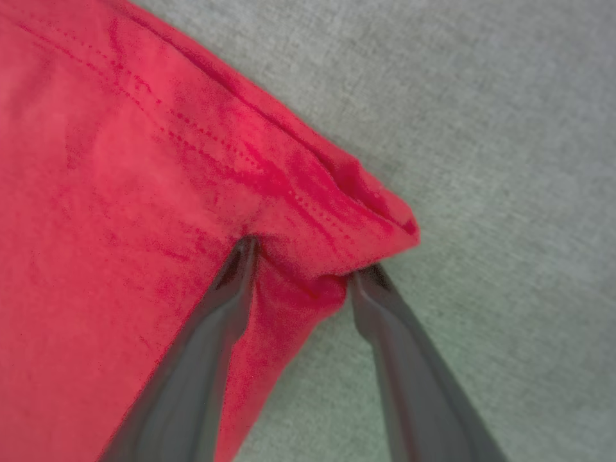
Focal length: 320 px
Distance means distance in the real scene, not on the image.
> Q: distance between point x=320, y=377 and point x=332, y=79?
9.2 cm
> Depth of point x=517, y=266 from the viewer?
9.3 cm
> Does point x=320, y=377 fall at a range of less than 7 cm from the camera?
no
